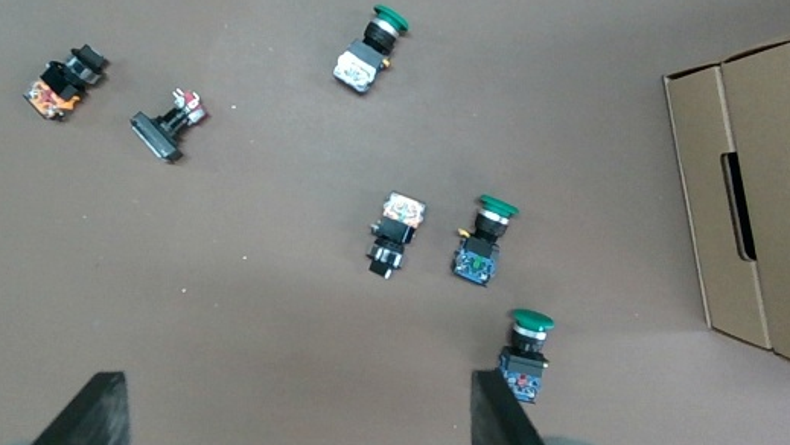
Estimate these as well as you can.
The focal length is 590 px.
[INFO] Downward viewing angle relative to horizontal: 85°
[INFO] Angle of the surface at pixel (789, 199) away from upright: 0°
